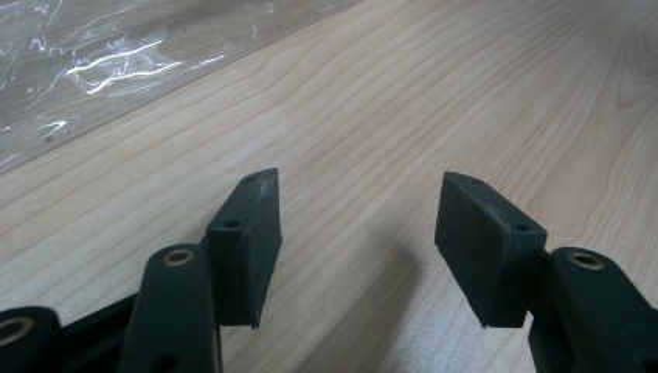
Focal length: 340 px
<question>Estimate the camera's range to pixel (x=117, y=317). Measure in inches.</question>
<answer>2.5</answer>
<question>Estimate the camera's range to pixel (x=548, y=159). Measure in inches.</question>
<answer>5.9</answer>
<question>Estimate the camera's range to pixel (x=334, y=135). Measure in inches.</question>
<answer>5.3</answer>
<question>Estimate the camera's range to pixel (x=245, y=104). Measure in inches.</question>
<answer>5.3</answer>
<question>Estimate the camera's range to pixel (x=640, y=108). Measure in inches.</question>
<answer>7.3</answer>
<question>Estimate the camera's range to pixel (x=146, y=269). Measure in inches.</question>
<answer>2.5</answer>
